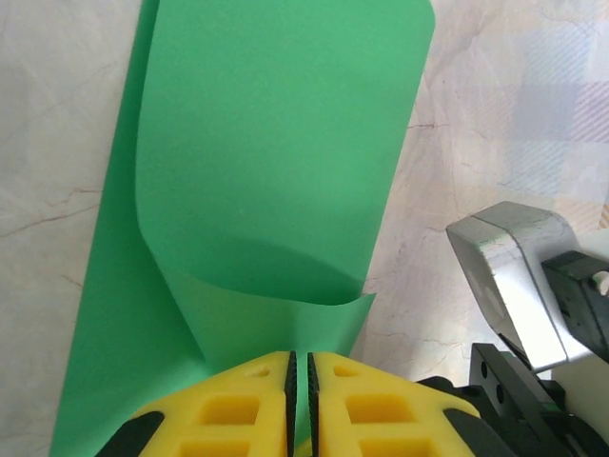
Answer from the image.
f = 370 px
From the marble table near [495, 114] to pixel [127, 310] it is 20 cm.
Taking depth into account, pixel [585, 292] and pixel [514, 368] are 7 cm apart.
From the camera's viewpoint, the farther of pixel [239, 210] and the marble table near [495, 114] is the marble table near [495, 114].
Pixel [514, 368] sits 14 cm from the camera.
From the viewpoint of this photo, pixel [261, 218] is 10 cm away.
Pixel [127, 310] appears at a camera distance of 8 cm.
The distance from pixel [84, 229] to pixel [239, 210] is 4 cm.
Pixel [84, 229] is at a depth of 7 cm.
